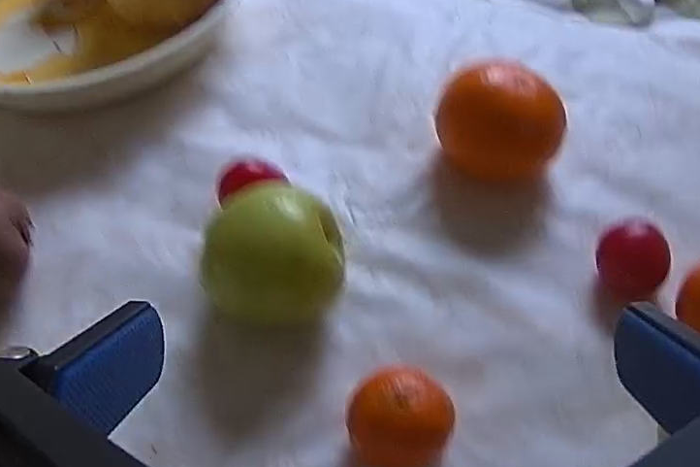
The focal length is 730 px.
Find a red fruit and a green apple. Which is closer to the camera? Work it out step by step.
Red fruit: pixel (631, 252), depth ≈ 26.8 cm
Green apple: pixel (270, 266), depth ≈ 23.9 cm
Compare the depths: 23.9 < 26.8
Closer to the camera: green apple
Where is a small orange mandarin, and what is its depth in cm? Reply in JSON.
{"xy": [400, 419], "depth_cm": 21.5}
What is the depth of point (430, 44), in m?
0.390
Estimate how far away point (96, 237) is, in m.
0.293
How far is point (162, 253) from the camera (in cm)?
28.9
